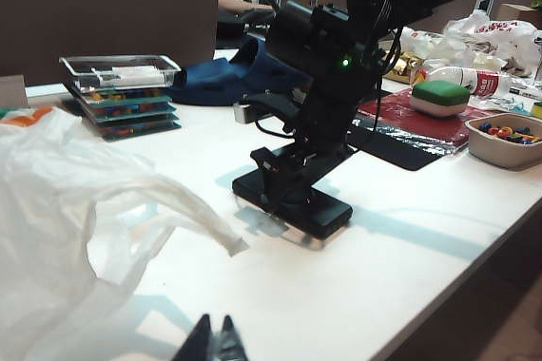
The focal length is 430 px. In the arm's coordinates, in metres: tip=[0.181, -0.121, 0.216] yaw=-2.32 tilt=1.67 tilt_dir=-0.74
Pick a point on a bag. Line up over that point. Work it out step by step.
Bag: at (31, 215)
Going straight down, the gripper lands: below the picture
Error right in the picture ≈ -0.122 m
Error up in the picture ≈ 0.147 m
Picture right, in the arm's axes = (cos(yaw), sin(yaw)) = (cos(-2.32), sin(-2.32)) = (-0.681, -0.732)
Picture up, in the arm's axes = (-sin(yaw), cos(yaw)) = (0.732, -0.681)
Move = error right * picture right + error up * picture up = -0.122 * (-0.681, -0.732) + 0.147 * (0.732, -0.681) = (0.191, -0.011) m
Target = tip + move = (0.181, -0.121) + (0.191, -0.011) = (0.372, -0.132) m
Distance to move = sqrt(0.191^2 + (-0.011)^2) = 0.191 m
Lined up before moving (within 0.02 m)? 0.191 >= 0.02, so no
